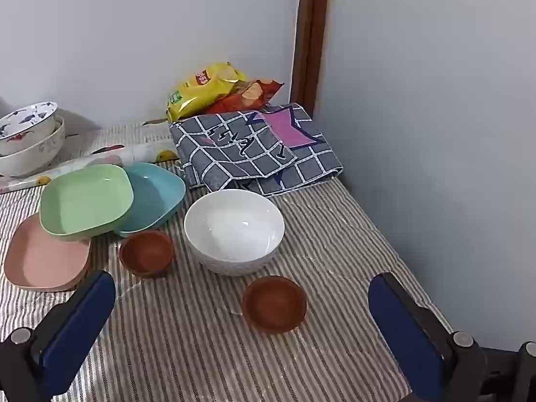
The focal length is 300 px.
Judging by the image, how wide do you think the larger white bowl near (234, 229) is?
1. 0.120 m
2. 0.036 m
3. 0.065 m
1

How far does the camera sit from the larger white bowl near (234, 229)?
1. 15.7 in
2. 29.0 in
1

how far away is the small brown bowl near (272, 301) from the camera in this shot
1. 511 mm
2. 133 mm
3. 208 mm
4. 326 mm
4

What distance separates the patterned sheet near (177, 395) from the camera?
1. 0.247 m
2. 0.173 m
1

